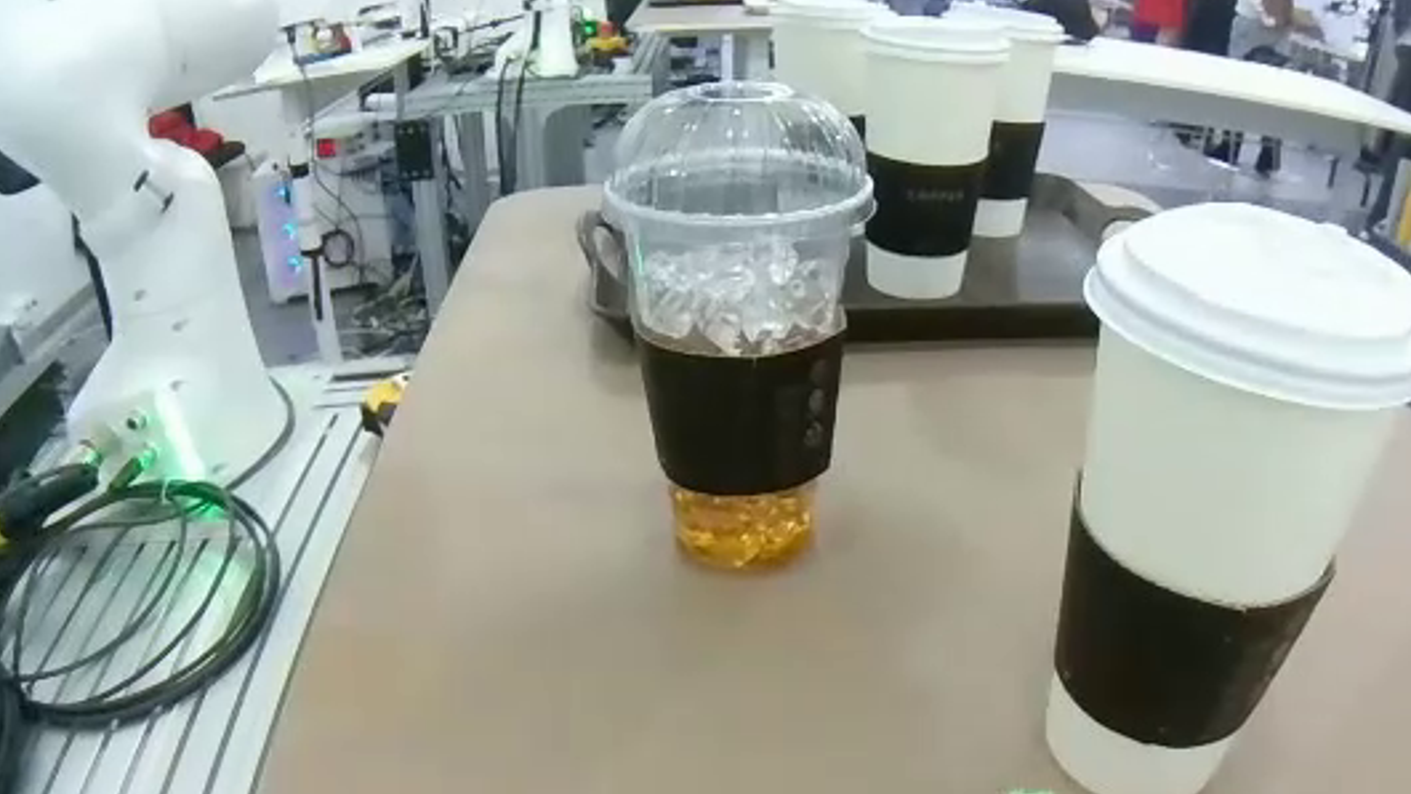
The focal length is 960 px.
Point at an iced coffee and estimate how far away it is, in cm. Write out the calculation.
Pixel: (741, 353)
Edge pixels: (627, 303), (840, 339)
Size in the image = sqrt((840 - 627)^2 + (339 - 303)^2) = 216 px
Real size ≈ 7.5 cm
Depth = focal length * real size / size in the image = 960 * 7.5 / 216 = 33.3 cm
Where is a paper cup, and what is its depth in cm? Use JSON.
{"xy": [1225, 504], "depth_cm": 21.3}
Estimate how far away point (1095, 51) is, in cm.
187.0
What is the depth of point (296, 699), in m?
0.306
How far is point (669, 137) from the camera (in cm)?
28.3
